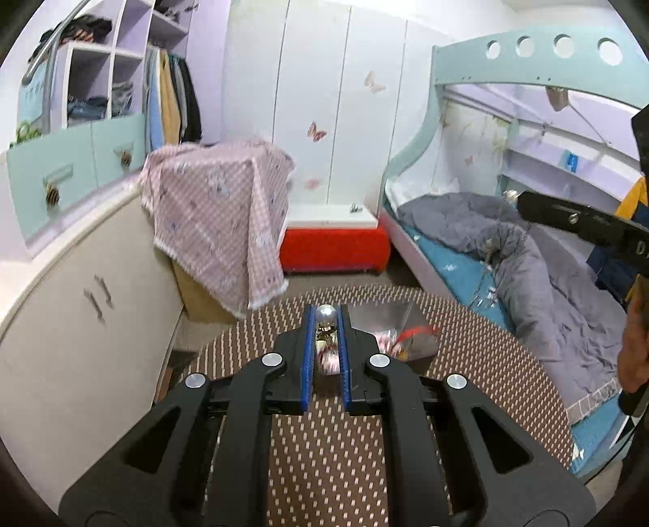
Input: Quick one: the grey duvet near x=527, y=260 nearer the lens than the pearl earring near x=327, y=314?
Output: No.
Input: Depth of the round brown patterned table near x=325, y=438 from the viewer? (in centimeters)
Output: 21.5
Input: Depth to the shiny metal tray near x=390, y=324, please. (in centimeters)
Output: 34.2
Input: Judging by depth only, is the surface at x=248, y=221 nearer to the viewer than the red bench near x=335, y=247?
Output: Yes.
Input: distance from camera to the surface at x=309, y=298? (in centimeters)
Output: 41.6
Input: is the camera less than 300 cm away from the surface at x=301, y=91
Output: Yes.
